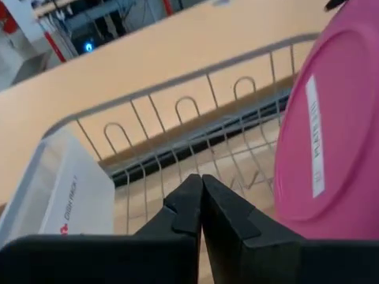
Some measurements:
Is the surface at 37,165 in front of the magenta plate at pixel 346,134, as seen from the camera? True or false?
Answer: false
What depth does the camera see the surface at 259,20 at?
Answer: The depth is 75.2 cm.
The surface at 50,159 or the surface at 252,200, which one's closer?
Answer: The surface at 50,159 is in front.
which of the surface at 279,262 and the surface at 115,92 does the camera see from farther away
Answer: The surface at 115,92 is further away.
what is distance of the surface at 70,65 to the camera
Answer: Close to 98.3 cm.
